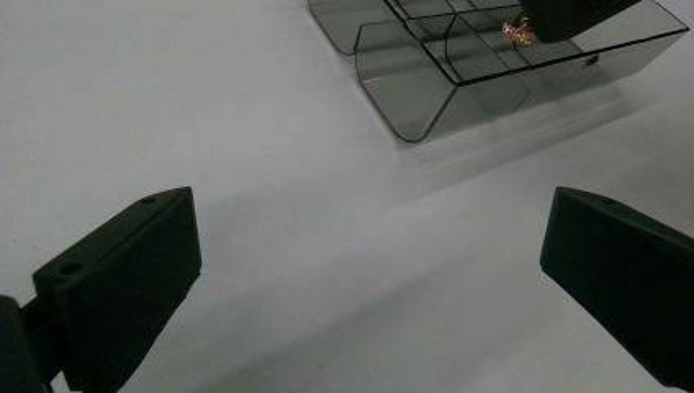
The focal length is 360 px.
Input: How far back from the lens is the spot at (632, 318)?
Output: 0.066 meters
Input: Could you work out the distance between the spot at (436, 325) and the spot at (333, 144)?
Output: 0.084 meters
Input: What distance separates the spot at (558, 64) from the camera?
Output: 0.155 meters
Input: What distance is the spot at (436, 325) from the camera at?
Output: 0.127 meters
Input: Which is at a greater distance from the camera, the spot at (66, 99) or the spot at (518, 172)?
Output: The spot at (518, 172)
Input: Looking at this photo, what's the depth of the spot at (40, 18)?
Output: 0.155 meters
